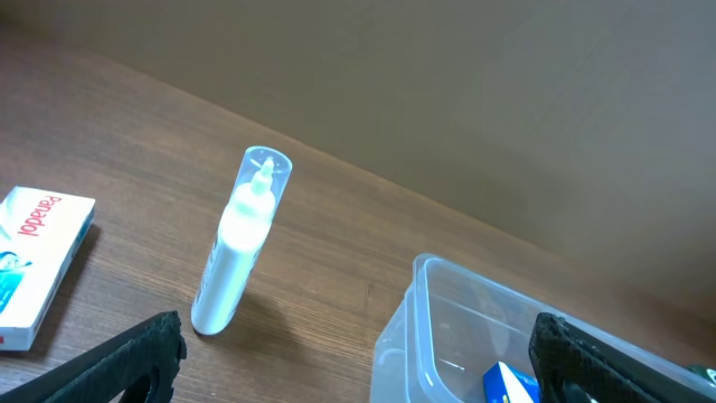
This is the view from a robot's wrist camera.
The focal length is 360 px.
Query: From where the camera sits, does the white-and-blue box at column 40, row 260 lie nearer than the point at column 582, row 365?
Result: No.
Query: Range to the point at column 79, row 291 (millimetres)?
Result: 244
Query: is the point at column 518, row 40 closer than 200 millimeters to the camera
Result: No.
